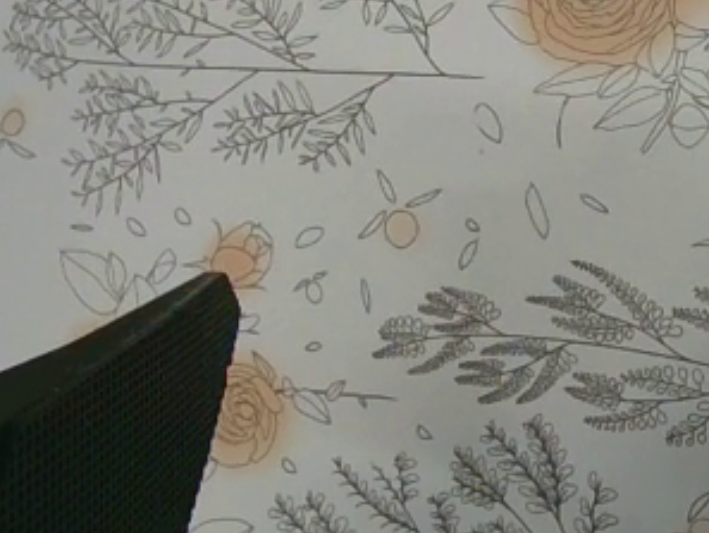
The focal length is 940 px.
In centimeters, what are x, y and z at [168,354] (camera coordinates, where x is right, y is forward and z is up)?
(-2.3, 12.7, -1.1)

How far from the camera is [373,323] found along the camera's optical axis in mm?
233

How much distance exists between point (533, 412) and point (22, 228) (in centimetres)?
16.1

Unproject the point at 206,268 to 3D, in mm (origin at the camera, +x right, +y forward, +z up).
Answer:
(-38, 257, 0)

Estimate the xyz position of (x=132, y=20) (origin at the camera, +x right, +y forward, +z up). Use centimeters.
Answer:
(-6.2, 27.4, 7.0)

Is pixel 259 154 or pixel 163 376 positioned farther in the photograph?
pixel 259 154

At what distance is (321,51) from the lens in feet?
0.800

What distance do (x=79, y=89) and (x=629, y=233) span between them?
0.165 meters

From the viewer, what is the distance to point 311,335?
241 mm

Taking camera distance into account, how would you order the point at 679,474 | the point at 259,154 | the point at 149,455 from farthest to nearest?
the point at 259,154 → the point at 679,474 → the point at 149,455

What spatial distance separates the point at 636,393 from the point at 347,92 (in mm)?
103

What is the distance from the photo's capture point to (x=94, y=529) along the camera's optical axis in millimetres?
109

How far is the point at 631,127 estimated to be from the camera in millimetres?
204

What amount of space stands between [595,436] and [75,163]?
0.544 ft

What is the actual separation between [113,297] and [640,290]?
0.145m

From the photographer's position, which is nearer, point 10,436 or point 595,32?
point 10,436

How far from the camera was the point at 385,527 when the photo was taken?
0.753ft

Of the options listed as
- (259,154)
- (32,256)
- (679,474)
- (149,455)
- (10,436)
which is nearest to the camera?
(10,436)

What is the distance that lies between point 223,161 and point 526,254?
3.48 inches

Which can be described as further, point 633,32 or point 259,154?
point 259,154

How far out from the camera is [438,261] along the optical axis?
0.226 metres

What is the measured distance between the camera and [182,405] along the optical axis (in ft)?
0.439

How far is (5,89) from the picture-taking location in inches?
11.60
